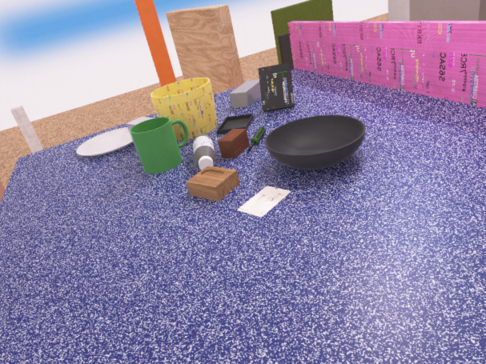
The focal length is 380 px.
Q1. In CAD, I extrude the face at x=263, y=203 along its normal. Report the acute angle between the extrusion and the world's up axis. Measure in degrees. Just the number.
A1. 0

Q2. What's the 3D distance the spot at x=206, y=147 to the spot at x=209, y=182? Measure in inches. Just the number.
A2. 5.4

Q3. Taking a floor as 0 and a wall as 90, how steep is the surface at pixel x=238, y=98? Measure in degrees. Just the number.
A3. 90

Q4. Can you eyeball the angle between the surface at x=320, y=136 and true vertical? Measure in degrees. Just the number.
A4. 50

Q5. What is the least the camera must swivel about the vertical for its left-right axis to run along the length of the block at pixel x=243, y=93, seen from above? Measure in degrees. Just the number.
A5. 64

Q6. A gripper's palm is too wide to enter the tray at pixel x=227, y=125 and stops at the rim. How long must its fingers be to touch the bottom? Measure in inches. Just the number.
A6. 0.4

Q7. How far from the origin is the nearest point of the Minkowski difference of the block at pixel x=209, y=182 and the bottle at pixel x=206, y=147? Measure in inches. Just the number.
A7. 0.8

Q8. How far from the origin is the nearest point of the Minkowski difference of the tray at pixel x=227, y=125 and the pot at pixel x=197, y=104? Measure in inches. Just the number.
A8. 0.9

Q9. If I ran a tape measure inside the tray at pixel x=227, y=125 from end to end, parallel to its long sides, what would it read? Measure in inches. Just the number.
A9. 3.7

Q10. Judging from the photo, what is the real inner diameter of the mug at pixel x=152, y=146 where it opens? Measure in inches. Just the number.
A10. 3.5

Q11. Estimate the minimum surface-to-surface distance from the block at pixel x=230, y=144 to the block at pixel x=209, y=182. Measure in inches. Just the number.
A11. 3.5

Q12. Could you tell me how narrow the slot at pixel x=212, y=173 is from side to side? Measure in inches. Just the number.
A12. 1.0

